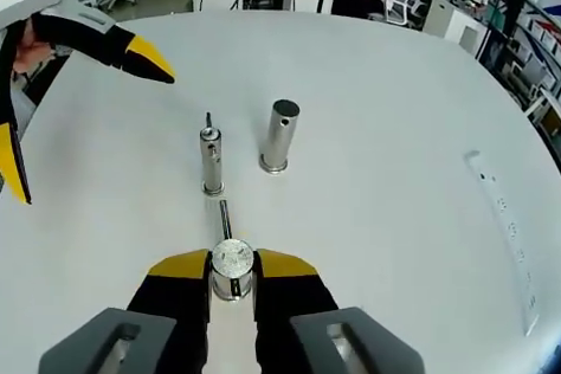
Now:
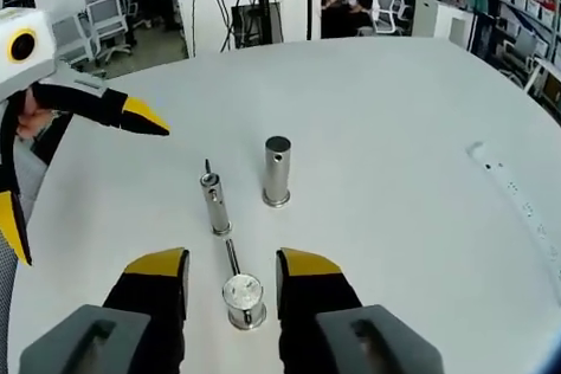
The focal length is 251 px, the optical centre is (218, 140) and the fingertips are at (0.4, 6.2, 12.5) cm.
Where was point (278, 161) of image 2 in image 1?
[284, 126]
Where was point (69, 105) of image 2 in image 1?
[69, 40]
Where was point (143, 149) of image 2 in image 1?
[143, 96]
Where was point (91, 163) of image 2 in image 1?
[87, 105]
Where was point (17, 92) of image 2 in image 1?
[17, 22]
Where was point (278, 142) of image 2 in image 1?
[286, 106]
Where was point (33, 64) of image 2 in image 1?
out of view
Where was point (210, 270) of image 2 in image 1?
[199, 230]
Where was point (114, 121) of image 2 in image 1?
[115, 61]
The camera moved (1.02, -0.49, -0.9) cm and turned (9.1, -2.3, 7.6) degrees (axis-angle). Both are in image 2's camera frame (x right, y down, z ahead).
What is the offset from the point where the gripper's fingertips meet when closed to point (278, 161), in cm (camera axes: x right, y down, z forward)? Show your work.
In image 1: (284, 126)
Lens distortion: small
Without the rotation = (284, 126) rotated by (-9.1, 2.3, -7.6) degrees = (295, 157)
Shift in x = 295 − 278 = 17 px
Pixels from centre = 295 − 218 = 77 px
Depth = (focal length × move right − pixels from centre × move ahead) / shift = (251 × 1.02 − 77 × (-0.9)) / 17 = (256.02 − (-69.3)) / 17 = 325.32 / 17 = 19.1 cm
Right of the camera = (x − centre x) × depth / focal length = (278 − 218) × 19.1 / 251 = 4.6 cm
Down from the camera = (y − centre y) × depth / focal length = (161 − 140) × 19.1 / 251 = 1.6 cm
Offset = (right, down, depth) − fingertips = (4.6, 1.6, 19.1) − (0.4, 6.2, 12.5) = (4.2, -4.6, 6.6) cm
Between the fingers? no
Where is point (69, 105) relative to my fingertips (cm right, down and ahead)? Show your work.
In image 1: (69, 40)
Lens distortion: too large to triangulate
Depth ≈ 19.8 cm
Right of the camera ≈ -13.6 cm
Down from the camera ≈ -3.1 cm
Offset = (right, down, depth) − fingertips = (-13.6, -3.1, 19.8) − (0.4, 6.2, 12.5) = (-14.0, -9.3, 7.3) cm
Between the fingers? no
